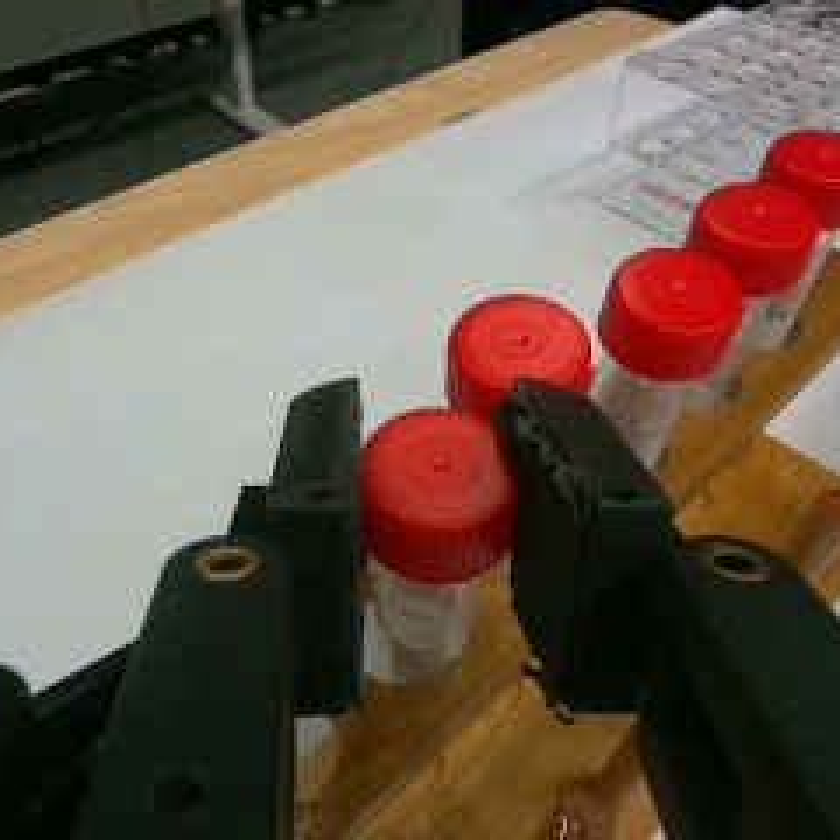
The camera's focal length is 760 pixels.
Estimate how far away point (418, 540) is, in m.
0.084
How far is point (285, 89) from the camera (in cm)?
194.5
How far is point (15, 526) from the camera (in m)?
0.253
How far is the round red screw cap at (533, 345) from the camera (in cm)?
10.9
